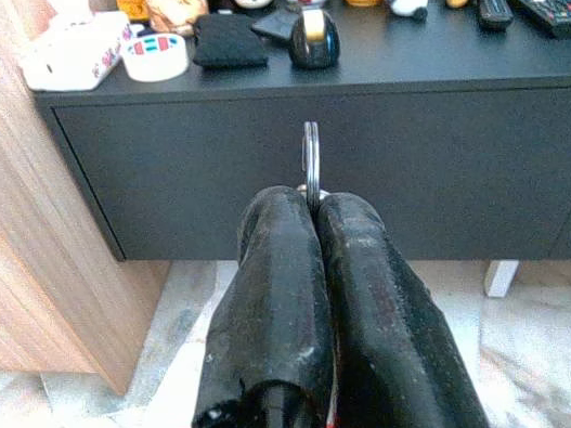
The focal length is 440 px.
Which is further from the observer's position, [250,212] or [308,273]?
[250,212]

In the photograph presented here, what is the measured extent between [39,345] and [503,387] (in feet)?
2.802

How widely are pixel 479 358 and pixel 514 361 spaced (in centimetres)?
6.6

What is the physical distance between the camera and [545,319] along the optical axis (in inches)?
36.80

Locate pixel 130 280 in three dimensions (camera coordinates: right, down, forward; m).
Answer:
(-0.318, 0.134, 0.902)

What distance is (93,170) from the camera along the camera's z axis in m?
0.697

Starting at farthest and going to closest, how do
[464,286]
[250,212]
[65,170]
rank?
[464,286], [65,170], [250,212]

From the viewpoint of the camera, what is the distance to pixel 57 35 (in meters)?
0.597

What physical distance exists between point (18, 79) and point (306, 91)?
1.286 ft

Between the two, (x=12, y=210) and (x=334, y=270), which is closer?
(x=334, y=270)

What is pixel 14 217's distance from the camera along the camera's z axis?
59.5 centimetres

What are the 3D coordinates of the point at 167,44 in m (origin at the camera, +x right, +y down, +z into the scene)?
(-0.172, -0.246, 0.639)

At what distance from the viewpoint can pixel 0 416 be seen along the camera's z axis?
875 mm

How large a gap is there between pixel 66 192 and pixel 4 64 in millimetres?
204

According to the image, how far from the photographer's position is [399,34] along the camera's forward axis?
0.683 m

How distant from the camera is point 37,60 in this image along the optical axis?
22.99 inches

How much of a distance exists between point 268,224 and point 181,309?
1014 millimetres

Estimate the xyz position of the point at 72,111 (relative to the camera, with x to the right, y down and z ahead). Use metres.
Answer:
(-0.303, -0.146, 0.625)

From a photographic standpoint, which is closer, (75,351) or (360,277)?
(360,277)

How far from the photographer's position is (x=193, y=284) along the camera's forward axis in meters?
1.090

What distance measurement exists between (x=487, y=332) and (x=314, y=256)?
0.983 m

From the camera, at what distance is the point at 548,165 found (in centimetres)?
64.2

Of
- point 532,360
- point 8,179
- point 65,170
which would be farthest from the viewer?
point 532,360
